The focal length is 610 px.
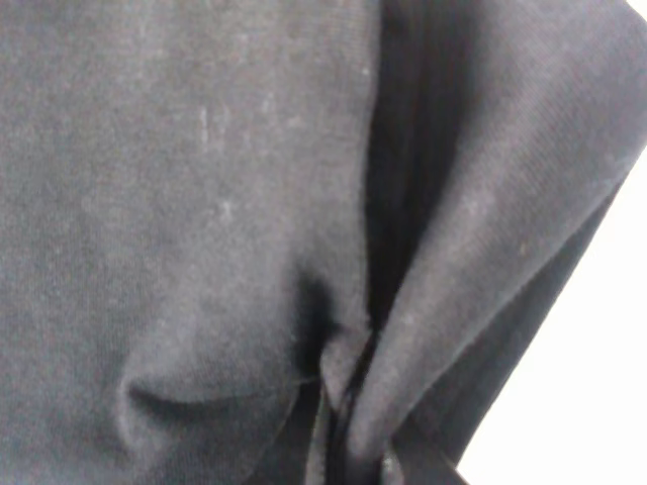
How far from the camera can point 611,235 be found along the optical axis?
0.119m

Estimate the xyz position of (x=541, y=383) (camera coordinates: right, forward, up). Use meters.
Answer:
(0.044, 0.128, -0.029)

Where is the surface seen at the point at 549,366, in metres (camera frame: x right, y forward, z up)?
(0.046, 0.127, -0.025)

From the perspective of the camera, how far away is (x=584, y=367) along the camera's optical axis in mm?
126

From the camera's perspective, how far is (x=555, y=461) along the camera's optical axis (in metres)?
0.131

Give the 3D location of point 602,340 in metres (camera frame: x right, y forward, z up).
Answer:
(0.055, 0.124, -0.019)

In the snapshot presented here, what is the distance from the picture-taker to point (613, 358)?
0.124 meters

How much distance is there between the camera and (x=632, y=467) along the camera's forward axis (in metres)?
0.129

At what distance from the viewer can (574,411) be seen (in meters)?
0.128

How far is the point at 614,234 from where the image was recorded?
0.391ft

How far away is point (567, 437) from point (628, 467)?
1.4 cm

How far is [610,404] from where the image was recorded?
127 millimetres

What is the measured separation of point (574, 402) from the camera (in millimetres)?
128

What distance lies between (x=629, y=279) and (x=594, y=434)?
34 millimetres
